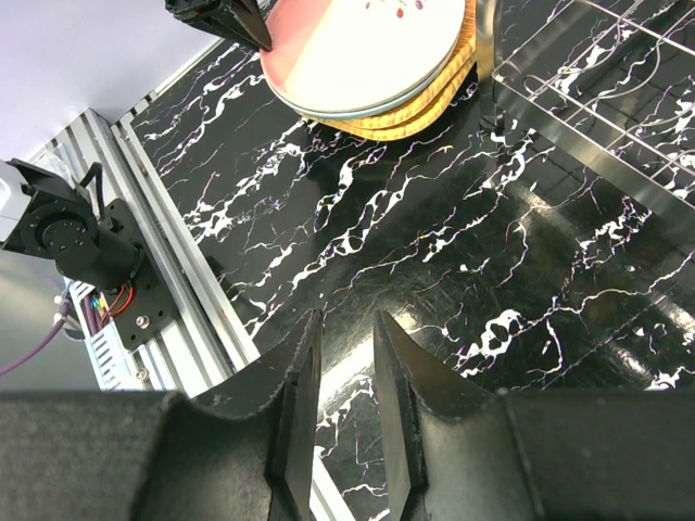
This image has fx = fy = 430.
Prompt: Is the separation between the spot at (666,381) and the camera under 100 millimetres?
Response: no

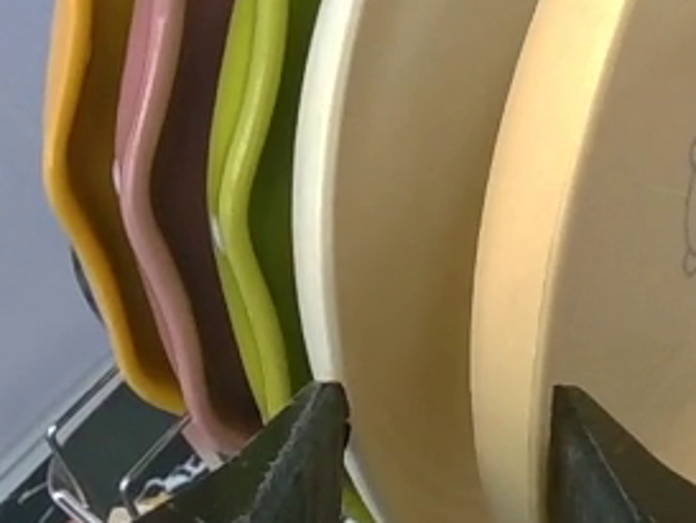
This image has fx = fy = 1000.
Prompt: Is the separation between the spot at (6,422) and the camera under 500 millimetres?
Response: no

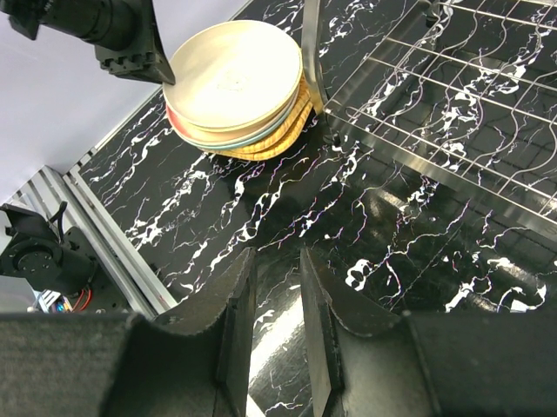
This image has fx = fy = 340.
Prompt: Is the separation between the spot at (528,88) and the camera under 200 millimetres?
Response: no

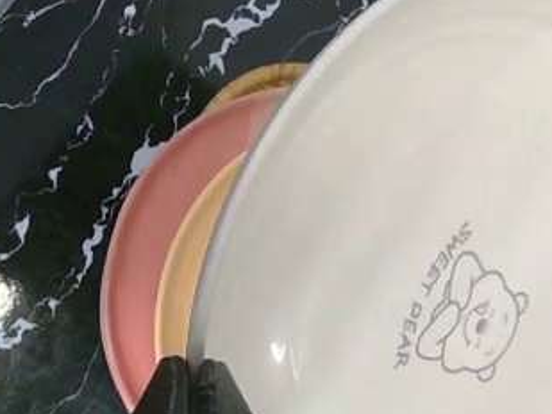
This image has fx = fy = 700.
Prompt: Is the separation between the spot at (18,52) and the camera under 200 millimetres?
Response: no

